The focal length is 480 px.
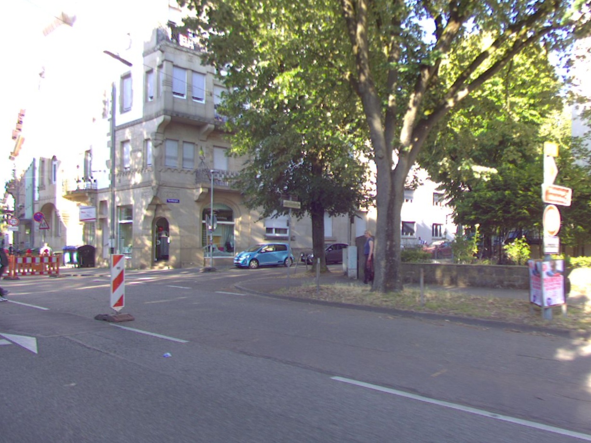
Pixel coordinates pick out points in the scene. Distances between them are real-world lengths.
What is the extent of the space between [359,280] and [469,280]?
4.50 metres

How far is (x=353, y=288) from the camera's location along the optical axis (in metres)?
16.2

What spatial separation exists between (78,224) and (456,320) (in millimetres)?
28328

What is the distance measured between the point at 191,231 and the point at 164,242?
3.39 m

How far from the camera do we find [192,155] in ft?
98.3

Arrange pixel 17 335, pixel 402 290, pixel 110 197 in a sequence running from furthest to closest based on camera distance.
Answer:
1. pixel 110 197
2. pixel 402 290
3. pixel 17 335

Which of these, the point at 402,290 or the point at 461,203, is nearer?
the point at 402,290

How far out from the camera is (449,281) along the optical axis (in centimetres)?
1470

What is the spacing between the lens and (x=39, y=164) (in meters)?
41.7

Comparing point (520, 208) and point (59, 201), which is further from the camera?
point (59, 201)

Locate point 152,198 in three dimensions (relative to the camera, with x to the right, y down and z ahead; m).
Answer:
(-7.88, -1.23, 28.15)

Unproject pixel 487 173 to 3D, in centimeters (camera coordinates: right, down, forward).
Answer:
(589, -144, 1419)

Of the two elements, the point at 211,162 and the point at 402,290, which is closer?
the point at 402,290

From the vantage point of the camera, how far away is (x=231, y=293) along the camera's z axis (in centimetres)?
1661

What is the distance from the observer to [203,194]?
2910 cm

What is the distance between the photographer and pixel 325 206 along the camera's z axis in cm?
1955

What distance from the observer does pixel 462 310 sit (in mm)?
10482

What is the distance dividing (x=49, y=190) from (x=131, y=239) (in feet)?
33.4

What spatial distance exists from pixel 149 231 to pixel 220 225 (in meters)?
4.19

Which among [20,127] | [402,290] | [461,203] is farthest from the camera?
[20,127]

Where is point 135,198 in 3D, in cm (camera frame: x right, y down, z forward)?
(-920, -127, 2964)

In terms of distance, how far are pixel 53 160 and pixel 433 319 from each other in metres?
35.2

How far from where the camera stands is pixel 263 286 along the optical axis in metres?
18.2
